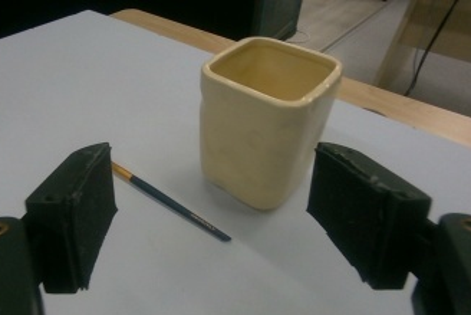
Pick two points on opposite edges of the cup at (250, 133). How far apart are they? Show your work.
Actual size ~ 13.1 cm
Edges: (231, 193), (281, 42)
Size in pixels = sqrt((281 - 231)**2 + (193 - 42)**2) = 159 px
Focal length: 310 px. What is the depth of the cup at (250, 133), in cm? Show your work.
Depth = focal length * actual size / size in pixels = 310 * 13.1 / 159 = 25.5 cm
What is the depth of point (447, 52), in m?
1.21
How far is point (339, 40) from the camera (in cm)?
214.6
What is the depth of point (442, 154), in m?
0.32
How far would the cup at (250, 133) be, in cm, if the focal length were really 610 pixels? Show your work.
Depth = focal length * actual size / size in pixels = 610 * 13.1 / 159 = 50.3 cm
